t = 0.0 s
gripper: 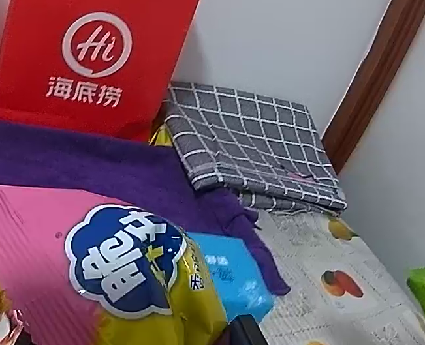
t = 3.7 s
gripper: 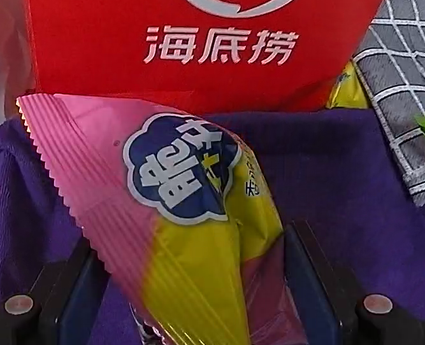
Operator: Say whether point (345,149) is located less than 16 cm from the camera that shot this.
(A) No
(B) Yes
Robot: (A)
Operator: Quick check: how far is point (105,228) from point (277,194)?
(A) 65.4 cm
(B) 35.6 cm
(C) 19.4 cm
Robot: (C)
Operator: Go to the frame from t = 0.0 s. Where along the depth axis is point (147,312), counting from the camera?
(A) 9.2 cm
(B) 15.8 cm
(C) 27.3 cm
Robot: (A)
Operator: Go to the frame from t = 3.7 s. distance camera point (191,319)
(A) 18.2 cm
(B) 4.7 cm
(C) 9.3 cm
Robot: (C)
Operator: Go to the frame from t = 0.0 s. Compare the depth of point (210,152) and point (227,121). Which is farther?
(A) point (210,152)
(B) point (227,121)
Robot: (B)
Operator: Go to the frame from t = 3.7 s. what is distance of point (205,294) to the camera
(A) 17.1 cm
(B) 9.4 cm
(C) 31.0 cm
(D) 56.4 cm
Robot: (B)
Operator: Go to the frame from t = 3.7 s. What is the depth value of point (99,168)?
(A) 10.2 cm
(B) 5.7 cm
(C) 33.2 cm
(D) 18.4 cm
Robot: (A)
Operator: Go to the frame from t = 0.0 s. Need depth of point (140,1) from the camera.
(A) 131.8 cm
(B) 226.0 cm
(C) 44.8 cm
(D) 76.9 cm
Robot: (C)
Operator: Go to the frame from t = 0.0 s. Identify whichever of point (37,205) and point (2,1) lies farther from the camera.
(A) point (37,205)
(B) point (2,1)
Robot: (B)
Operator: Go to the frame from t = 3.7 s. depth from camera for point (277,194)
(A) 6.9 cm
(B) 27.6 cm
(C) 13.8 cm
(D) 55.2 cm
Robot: (B)
